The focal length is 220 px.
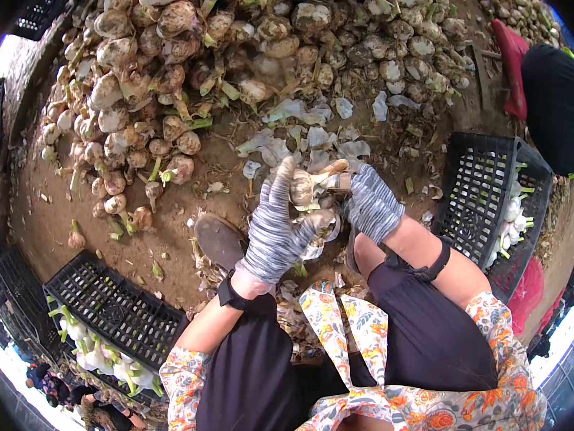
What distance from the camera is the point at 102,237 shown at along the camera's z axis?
477mm

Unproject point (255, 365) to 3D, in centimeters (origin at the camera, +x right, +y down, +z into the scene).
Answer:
(-4.0, 18.6, 22.6)

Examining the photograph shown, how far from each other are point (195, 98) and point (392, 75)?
385 millimetres

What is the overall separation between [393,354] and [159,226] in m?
0.542

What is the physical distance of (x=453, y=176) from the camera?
44.7 cm

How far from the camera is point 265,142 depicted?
0.421 m

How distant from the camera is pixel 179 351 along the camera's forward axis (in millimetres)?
258

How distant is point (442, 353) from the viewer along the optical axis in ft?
0.539

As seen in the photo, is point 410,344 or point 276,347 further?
point 276,347

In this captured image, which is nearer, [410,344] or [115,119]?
[410,344]

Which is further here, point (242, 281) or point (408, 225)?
point (242, 281)

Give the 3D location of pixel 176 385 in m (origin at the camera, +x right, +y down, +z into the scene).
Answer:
(-0.157, 0.239, 0.212)

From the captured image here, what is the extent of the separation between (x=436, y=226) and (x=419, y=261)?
34.7 cm

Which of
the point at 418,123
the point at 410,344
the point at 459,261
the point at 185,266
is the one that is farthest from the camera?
the point at 185,266

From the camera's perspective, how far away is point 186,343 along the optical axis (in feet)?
0.870

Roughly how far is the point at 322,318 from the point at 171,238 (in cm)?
40.7

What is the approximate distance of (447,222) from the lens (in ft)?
1.577

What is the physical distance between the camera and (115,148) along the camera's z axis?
12.16 inches

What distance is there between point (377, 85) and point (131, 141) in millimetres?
509

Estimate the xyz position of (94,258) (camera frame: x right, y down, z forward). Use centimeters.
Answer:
(-59.7, 12.9, 47.8)

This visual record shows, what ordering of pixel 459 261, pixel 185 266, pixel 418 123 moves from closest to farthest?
pixel 459 261
pixel 418 123
pixel 185 266

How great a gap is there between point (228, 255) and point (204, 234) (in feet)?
0.223

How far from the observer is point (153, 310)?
1.632 ft
